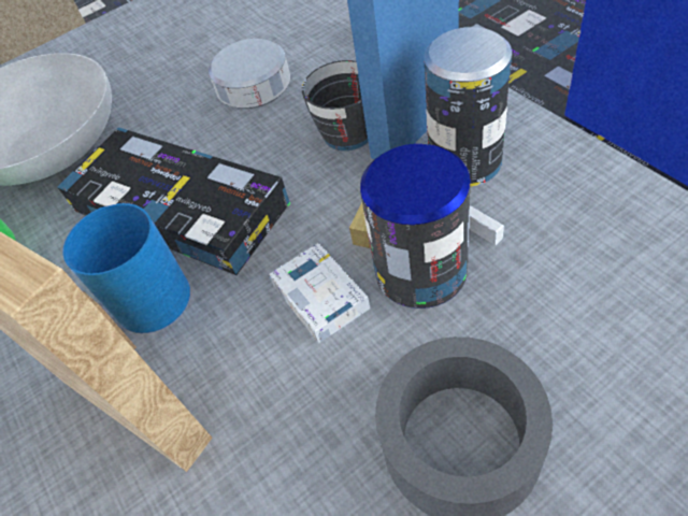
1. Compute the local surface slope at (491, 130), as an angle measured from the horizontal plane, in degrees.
90
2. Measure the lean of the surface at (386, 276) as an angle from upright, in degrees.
0
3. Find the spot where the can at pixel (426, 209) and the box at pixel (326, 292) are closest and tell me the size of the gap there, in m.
0.015
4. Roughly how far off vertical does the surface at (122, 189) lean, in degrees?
90
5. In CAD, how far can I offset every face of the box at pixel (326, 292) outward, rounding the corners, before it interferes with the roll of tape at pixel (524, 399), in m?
0.071
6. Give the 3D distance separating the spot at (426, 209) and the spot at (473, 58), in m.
0.142
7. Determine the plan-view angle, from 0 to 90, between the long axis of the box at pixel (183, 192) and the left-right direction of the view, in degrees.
29
